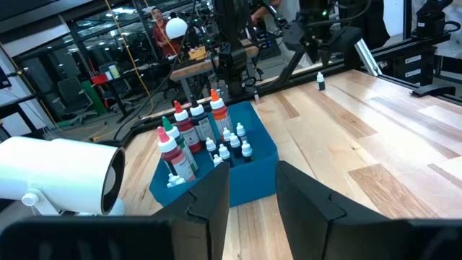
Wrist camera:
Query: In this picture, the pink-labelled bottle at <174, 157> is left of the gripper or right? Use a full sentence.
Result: The lateral correction needed for the pink-labelled bottle at <174, 157> is to the left.
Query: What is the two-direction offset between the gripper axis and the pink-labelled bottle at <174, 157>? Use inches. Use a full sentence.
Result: To center the pink-labelled bottle at <174, 157> on the tool axis, the gripper moves 4.1 in left and 4.3 in down.
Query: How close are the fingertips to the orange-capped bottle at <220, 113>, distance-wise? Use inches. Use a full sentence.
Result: The gap between the jaw tips and the orange-capped bottle at <220, 113> is about 14.6 in.
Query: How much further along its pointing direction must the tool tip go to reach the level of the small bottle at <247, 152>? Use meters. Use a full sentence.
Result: To be level with the small bottle at <247, 152>, the gripper must still advance 0.269 m.
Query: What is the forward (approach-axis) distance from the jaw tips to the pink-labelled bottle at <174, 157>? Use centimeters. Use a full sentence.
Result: The approach-axis offset between the TCP and the pink-labelled bottle at <174, 157> is 23.8 cm.
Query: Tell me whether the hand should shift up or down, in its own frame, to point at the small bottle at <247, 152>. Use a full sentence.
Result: In the gripper frame, the vertical direction toward the small bottle at <247, 152> is down.
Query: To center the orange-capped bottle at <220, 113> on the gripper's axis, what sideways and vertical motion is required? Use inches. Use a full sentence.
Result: To center the orange-capped bottle at <220, 113> on the tool axis, the gripper moves 1.4 in left and 2.8 in down.
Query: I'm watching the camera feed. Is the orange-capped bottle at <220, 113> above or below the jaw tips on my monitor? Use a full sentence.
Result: In the photo, the orange-capped bottle at <220, 113> is above the jaw tips.
